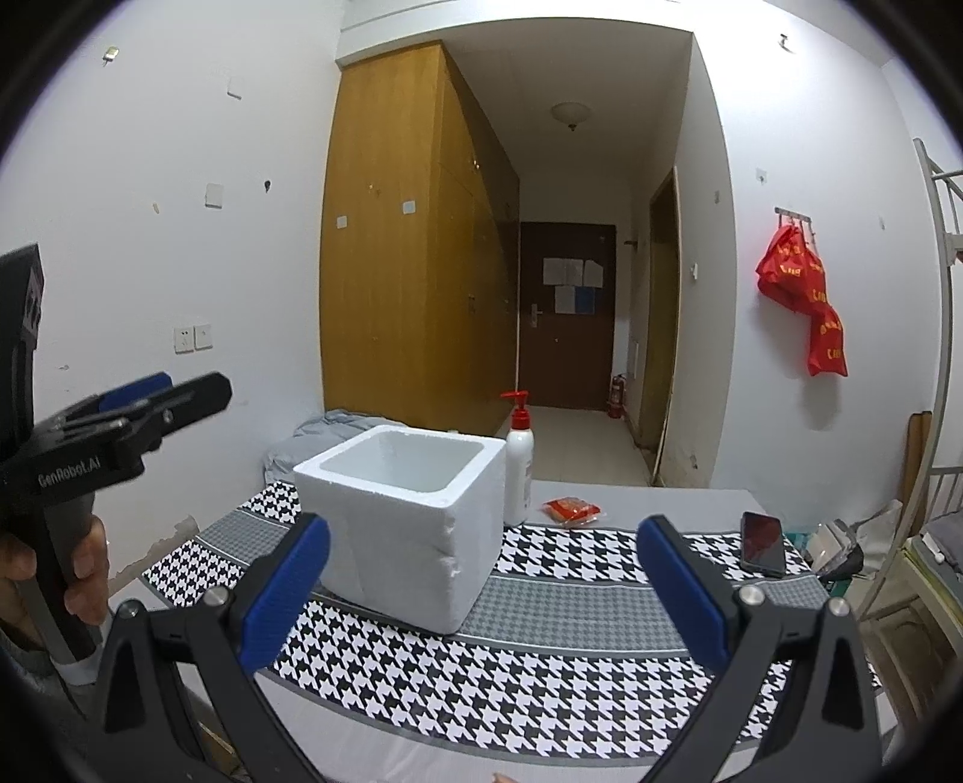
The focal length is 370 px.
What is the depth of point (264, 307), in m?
1.30
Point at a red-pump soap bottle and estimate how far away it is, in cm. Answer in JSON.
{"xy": [519, 458], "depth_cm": 51.0}
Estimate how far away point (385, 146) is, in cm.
137.7
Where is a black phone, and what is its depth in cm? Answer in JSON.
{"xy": [763, 542], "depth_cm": 41.2}
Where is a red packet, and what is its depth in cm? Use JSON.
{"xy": [572, 511], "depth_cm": 53.5}
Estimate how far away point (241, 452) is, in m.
1.25
